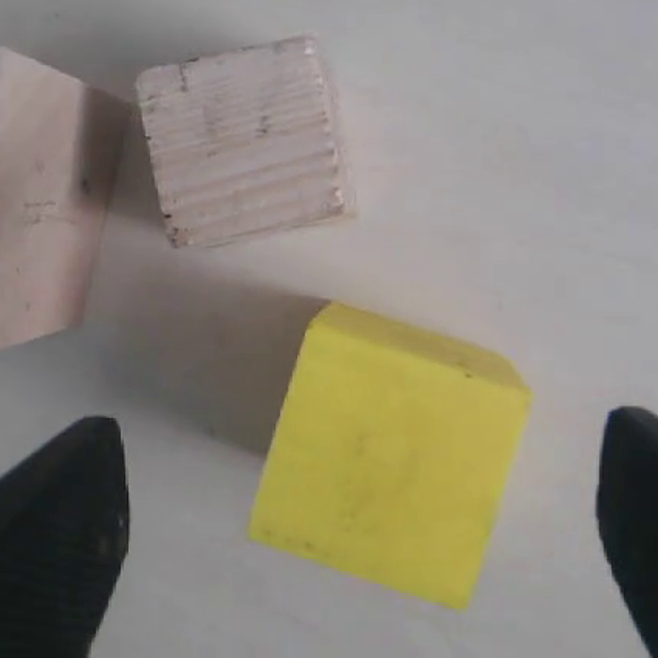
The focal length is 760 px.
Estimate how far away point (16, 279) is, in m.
0.206
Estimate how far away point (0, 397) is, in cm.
26.5
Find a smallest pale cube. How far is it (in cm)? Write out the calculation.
Position in the image: (240, 124)
Edges: (153, 163), (337, 123)
Apparent size = sqrt((337 - 153)^2 + (163 - 123)^2) = 188 px
Physical size: about 5.1 cm
Distance from the camera = focal length * physical size / apparent size = 760 * 5.1 / 188 = 20.6 cm
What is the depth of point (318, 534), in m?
0.196
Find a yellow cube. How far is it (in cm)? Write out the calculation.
Position in the image: (403, 417)
Edges: (279, 419), (502, 488)
Apparent size = sqrt((502 - 279)^2 + (488 - 419)^2) = 233 px
Physical size: about 5.9 cm
Distance from the camera = focal length * physical size / apparent size = 760 * 5.9 / 233 = 19.2 cm
